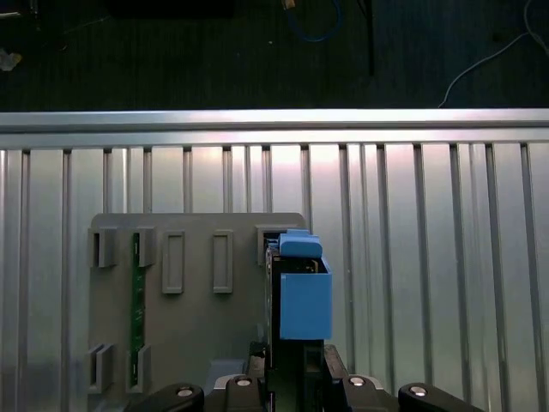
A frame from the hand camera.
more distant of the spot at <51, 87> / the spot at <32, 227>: the spot at <51, 87>
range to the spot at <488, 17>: 124 centimeters
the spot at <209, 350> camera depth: 32 centimeters
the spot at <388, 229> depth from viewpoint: 35 centimeters
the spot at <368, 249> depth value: 35 centimeters
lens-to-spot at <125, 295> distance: 32 centimeters
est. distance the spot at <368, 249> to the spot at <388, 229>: 3 centimeters
